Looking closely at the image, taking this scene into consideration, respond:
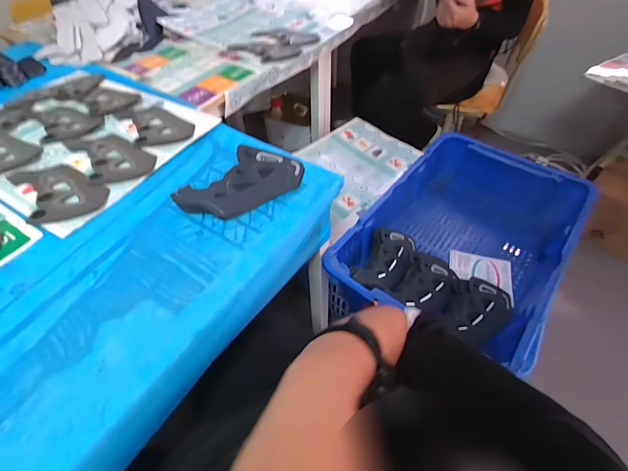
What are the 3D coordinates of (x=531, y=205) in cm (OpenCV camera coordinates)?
(66.7, -9.1, 101.6)

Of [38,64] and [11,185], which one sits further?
[38,64]

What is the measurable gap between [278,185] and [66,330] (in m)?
0.37

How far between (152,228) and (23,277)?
18.8cm

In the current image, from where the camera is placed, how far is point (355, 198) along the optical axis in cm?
115.1

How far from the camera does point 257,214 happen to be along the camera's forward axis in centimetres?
56.2

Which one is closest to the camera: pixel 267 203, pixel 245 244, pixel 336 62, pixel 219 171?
pixel 245 244

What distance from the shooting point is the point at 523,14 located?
3.761 ft

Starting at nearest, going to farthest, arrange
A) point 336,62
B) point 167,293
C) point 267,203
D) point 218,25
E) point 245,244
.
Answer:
point 167,293, point 245,244, point 267,203, point 218,25, point 336,62

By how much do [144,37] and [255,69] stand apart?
469mm

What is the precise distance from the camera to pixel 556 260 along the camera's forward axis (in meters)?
0.97

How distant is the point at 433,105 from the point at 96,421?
1.73m

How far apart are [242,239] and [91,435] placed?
299 mm

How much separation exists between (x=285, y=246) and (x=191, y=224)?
0.538 ft

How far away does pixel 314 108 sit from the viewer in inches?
50.52

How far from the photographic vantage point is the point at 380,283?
0.83m

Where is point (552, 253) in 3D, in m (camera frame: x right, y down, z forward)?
(0.719, 0.053, 0.999)

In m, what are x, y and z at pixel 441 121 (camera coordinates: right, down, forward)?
(0.612, -0.545, 1.593)

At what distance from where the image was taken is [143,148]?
680mm

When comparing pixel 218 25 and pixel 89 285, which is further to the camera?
pixel 218 25

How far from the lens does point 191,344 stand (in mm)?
429

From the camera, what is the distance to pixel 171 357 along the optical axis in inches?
16.30
